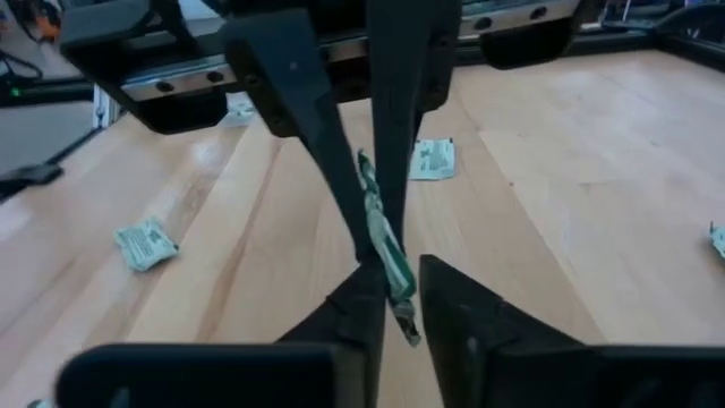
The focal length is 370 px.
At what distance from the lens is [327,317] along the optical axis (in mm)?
68

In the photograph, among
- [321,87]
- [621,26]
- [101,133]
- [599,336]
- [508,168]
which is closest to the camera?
[321,87]

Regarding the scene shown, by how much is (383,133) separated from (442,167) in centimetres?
19.2

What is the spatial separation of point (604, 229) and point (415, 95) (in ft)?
0.588

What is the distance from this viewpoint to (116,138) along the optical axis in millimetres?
411

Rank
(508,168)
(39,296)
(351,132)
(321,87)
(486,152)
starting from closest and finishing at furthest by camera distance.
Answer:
(321,87) < (39,296) < (508,168) < (486,152) < (351,132)

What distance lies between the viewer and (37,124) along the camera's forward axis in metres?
0.477

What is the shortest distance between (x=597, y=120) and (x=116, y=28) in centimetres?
37.5

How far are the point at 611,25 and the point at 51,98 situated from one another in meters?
0.831

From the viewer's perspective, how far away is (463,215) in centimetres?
24.7

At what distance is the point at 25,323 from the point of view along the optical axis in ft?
0.673

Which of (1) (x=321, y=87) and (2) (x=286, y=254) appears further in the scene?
(2) (x=286, y=254)

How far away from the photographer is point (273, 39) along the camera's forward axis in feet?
0.370

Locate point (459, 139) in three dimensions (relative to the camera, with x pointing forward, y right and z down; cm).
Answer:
(33.4, 8.6, -6.0)

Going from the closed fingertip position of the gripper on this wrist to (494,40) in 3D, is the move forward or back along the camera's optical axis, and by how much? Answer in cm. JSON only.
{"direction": "forward", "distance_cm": 4.6}

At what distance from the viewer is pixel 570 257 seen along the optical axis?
209mm

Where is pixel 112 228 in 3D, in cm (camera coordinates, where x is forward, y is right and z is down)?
(27.0, -18.6, 1.6)

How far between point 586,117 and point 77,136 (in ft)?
1.812

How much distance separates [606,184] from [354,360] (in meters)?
0.281

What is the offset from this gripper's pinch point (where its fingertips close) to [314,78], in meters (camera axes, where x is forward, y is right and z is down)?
(0.004, -0.026, -0.058)

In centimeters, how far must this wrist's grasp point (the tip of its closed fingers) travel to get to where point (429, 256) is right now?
1.0

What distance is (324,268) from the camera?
0.722 ft

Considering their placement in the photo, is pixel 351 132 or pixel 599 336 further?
pixel 351 132

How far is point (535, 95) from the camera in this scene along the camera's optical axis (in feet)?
1.331

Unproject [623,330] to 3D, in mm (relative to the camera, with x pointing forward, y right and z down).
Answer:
(171, 121, 58)

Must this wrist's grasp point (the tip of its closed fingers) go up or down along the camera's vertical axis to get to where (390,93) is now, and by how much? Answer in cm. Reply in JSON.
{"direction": "up", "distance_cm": 5.3}

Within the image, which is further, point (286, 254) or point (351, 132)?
point (351, 132)
